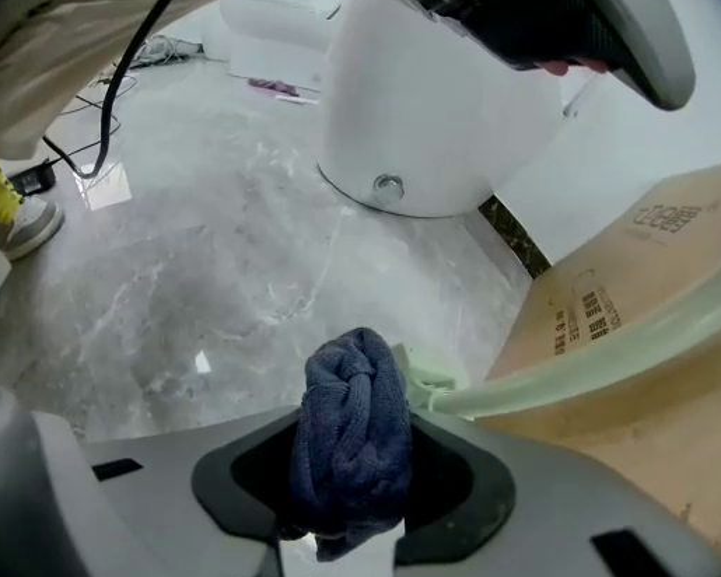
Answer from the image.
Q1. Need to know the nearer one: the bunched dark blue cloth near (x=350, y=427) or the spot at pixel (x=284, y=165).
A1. The bunched dark blue cloth near (x=350, y=427).

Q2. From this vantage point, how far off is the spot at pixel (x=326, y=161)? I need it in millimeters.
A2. 385 mm.

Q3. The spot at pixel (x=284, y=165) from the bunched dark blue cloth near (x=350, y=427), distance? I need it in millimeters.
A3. 453 mm.

